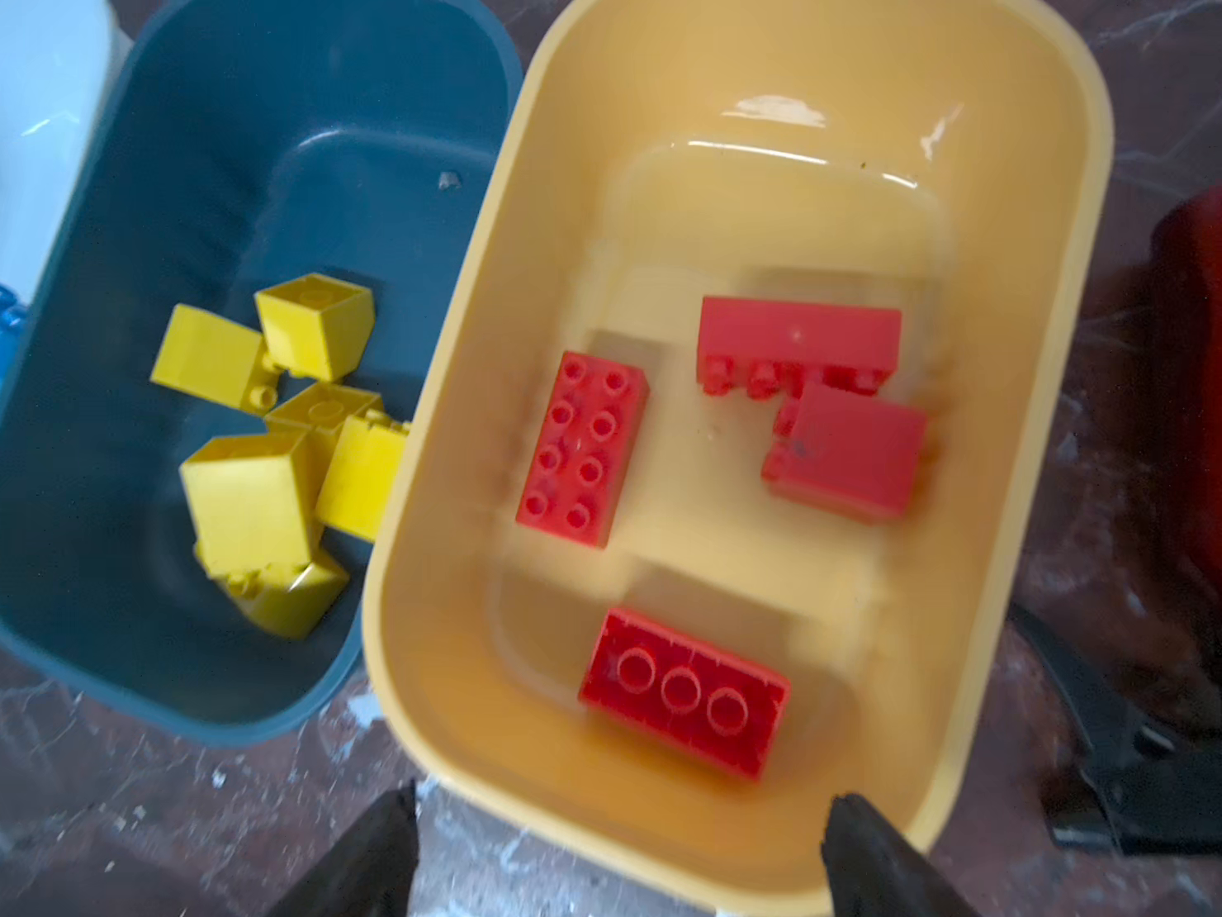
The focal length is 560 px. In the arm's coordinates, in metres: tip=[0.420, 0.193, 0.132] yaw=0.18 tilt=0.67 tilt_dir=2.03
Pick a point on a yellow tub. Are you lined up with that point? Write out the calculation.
Yellow tub: pixel (868, 153)
Where the gripper would land if lowered vertically: (668, 713)
Offset right in the image ≈ 0.078 m
Offset up in the image ≈ 0.186 m
Image right, in the arm's axes = (cos(yaw), sin(yaw)) = (cos(0.18), sin(0.18)) = (0.984, 0.179)
Image up, in the arm's axes = (-sin(yaw), cos(yaw)) = (-0.179, 0.984)
Move = offset right × image right + offset up × image up = 0.078 × (0.984, 0.179) + 0.186 × (-0.179, 0.984) = (0.043, 0.197) m
Goal = tip + move = (0.420, 0.193) + (0.043, 0.197) = (0.463, 0.390) m
Length of the move = √(0.043² + 0.197²) = 0.202 m
Lined up (within 0.02 m)? 0.202 ≥ 0.02, so no
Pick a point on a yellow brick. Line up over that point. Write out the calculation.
Yellow brick: pixel (317, 311)
Where the gripper would land if lowered vertically: (668, 713)
Offset right in the image ≈ -0.132 m
Offset up in the image ≈ 0.139 m
Image right, in the arm's axes = (cos(yaw), sin(yaw)) = (cos(0.18), sin(0.18)) = (0.984, 0.179)
Image up, in the arm's axes = (-sin(yaw), cos(yaw)) = (-0.179, 0.984)
Move = offset right × image right + offset up × image up = -0.132 × (0.984, 0.179) + 0.139 × (-0.179, 0.984) = (-0.155, 0.113) m
Goal = tip + move = (0.420, 0.193) + (-0.155, 0.113) = (0.265, 0.306) m
Length of the move = √((-0.155)² + 0.113²) = 0.192 m
Lined up before the move (within 0.02 m)? 0.192 ≥ 0.02, so no
